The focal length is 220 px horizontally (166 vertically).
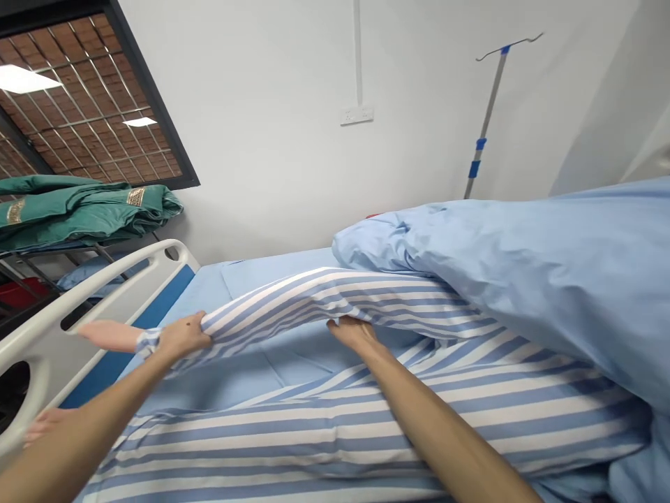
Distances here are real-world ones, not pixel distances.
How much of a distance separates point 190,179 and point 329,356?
54.71 inches

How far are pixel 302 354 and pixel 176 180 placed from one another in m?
1.421

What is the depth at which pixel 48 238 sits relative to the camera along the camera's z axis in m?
0.736

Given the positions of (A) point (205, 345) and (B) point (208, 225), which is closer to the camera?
(A) point (205, 345)

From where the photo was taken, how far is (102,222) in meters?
0.716

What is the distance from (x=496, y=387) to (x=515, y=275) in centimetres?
21.0

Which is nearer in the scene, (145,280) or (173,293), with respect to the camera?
(145,280)

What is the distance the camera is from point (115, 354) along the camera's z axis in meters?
0.409

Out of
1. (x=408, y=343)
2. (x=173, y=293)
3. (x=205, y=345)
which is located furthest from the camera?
(x=173, y=293)

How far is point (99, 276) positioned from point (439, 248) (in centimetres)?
78.9

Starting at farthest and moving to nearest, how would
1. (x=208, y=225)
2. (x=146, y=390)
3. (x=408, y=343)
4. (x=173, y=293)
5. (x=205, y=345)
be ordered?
(x=208, y=225) → (x=173, y=293) → (x=408, y=343) → (x=205, y=345) → (x=146, y=390)

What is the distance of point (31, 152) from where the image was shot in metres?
0.838

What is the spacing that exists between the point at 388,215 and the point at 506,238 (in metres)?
0.347

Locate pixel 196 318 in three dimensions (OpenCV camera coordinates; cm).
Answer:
(-26.9, 17.3, 36.8)

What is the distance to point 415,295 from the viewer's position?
18.61 inches

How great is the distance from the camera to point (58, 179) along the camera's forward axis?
0.785 meters

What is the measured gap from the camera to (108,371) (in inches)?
14.71

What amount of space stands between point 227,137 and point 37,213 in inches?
40.60

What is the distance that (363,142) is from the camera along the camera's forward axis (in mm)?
1343

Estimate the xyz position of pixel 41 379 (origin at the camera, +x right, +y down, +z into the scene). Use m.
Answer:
(-0.532, 0.314, 0.272)

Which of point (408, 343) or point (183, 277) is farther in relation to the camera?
point (183, 277)

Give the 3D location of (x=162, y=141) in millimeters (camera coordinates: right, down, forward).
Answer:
(-1361, -1166, 1428)

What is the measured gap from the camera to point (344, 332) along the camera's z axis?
1.386 feet
